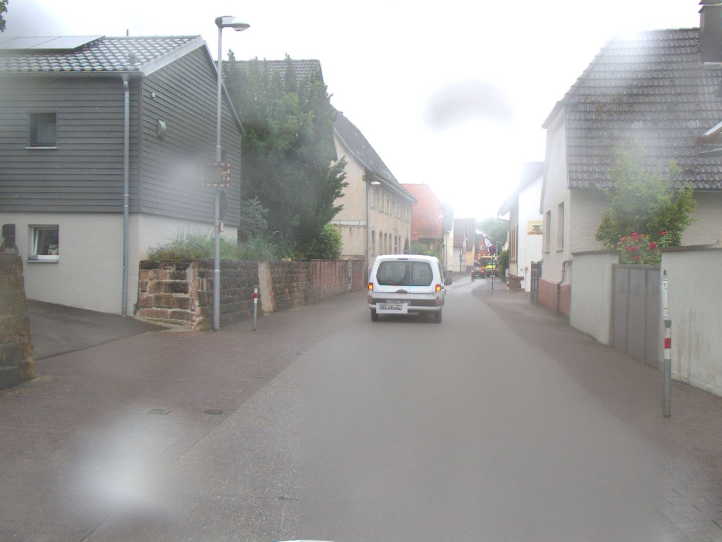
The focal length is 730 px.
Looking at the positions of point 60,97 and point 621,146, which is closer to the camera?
point 60,97

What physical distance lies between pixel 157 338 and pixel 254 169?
36.9ft

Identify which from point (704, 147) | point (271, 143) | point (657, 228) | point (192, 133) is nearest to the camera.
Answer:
point (704, 147)

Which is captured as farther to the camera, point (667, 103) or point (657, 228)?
point (667, 103)

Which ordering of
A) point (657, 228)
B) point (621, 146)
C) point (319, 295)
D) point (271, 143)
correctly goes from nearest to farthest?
point (657, 228)
point (621, 146)
point (271, 143)
point (319, 295)

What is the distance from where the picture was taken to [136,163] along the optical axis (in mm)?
15651

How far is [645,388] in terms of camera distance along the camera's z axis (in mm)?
9274

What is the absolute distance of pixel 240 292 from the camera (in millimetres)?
18050

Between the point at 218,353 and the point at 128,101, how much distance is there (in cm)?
638

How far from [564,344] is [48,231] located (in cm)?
1129

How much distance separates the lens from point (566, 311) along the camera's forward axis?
19.5m

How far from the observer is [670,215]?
53.8 feet

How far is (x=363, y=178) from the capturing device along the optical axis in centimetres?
4565

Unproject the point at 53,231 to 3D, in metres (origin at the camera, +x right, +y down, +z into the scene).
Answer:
(-6.72, -0.83, 16.22)

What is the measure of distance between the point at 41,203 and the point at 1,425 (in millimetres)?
10524

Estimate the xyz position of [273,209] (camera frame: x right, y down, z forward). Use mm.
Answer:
(-2913, -1948, 24485)

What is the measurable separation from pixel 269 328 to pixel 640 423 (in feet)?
34.8

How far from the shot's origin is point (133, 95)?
51.3ft

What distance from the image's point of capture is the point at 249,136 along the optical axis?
24.2 metres

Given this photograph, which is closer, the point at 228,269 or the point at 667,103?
the point at 228,269

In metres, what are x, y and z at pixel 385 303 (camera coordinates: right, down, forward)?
(0.55, 0.68, 16.19)

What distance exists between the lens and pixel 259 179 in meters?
24.1

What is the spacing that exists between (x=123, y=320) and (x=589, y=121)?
44.3ft
